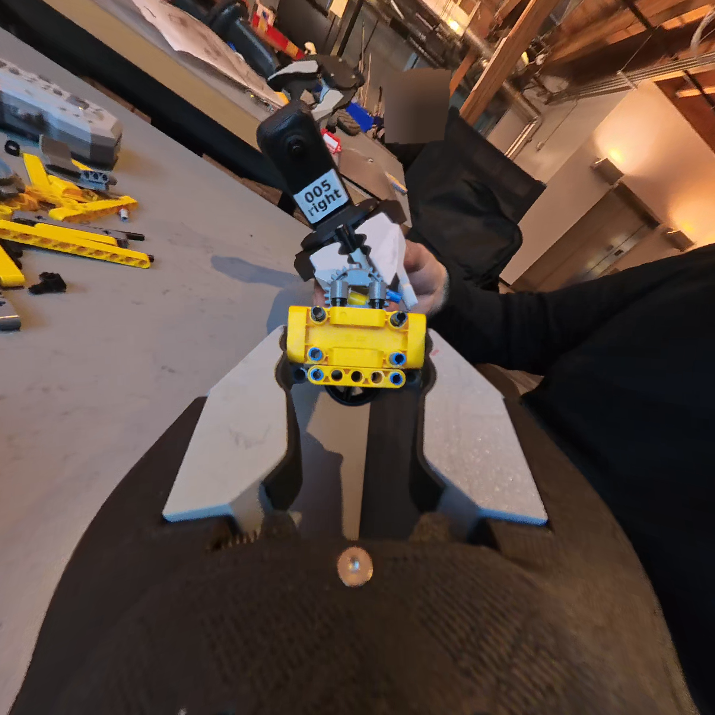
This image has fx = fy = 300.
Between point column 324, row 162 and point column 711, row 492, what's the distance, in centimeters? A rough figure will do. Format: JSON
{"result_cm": 35}

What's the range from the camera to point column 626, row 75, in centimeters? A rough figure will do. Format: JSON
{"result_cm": 348}

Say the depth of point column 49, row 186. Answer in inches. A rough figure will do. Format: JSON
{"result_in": 8}

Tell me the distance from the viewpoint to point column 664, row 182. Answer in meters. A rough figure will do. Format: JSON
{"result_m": 3.94}

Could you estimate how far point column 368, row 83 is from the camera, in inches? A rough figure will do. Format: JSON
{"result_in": 188}

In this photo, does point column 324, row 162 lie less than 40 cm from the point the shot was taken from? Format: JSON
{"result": true}

